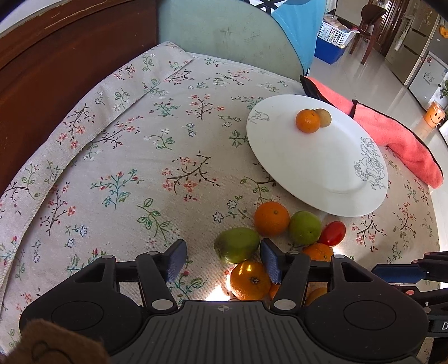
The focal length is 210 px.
(1) If the camera rolled a full turn around its lens axis, which side of the image would the pink towel @ [386, 130] be on, left or right?
Solution: right
(2) To push the pink towel @ [386, 130] off the nearer of the photo's left and right edges, which side of it do I poke, left or right?
Solution: left
